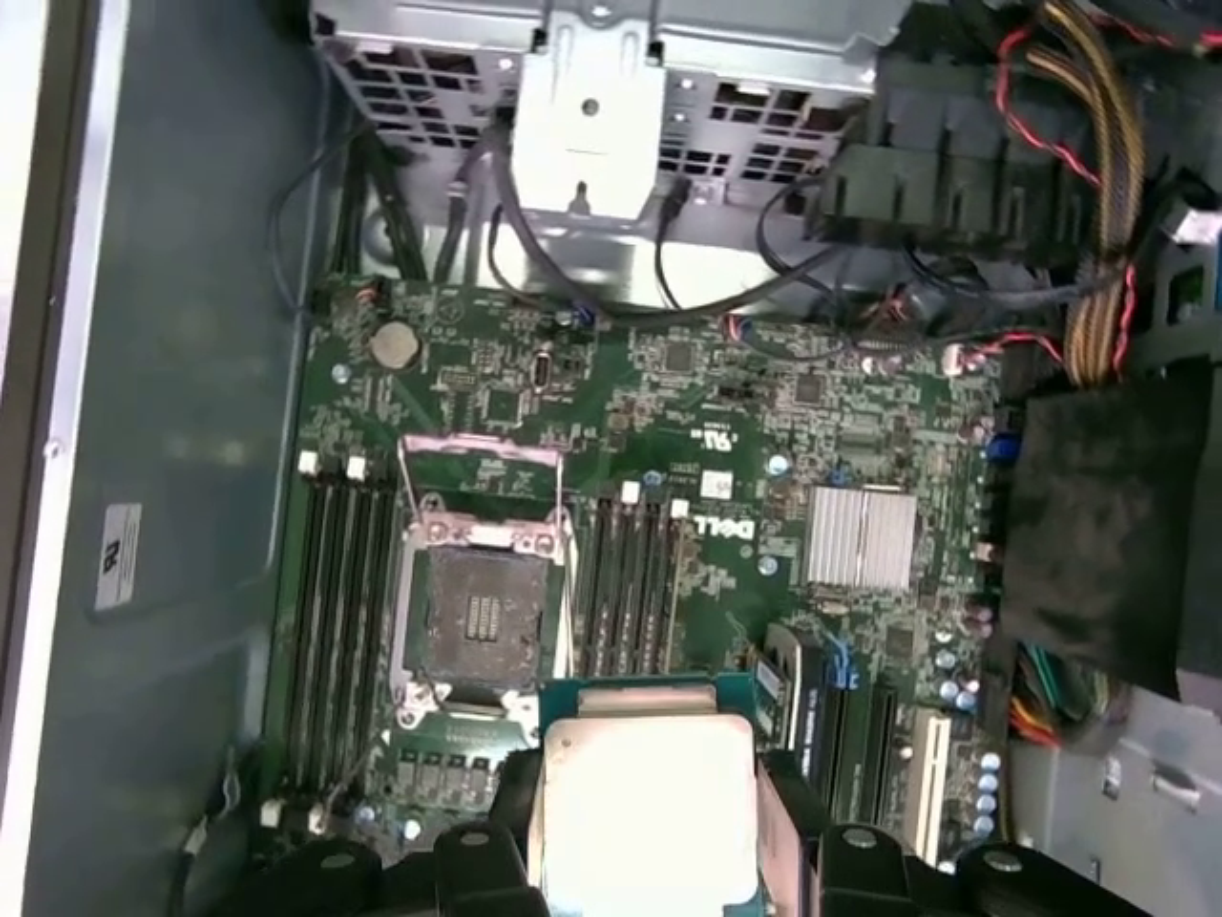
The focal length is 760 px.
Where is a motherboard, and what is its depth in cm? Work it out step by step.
Pixel: (537, 495)
Edges: (284, 559), (989, 629)
Size in the image = √((989 - 284)² + (629 - 559)²) = 708 px
Physical size ≈ 30.7 cm
Depth = focal length · physical size / size in the image = 760 · 30.7 / 708 = 33.0 cm
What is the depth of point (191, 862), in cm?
28.1
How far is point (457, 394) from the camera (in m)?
0.33
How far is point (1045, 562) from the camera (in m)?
0.28
